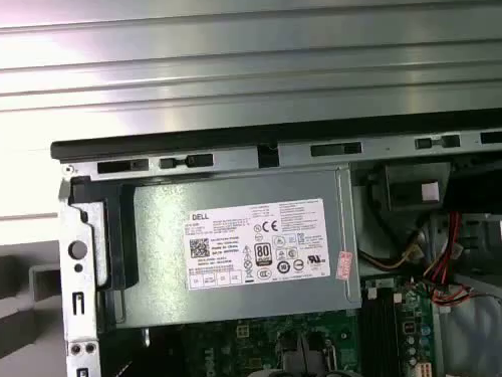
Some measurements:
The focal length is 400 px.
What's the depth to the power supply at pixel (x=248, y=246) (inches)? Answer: 8.5 inches.
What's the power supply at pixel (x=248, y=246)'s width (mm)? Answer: 76 millimetres.
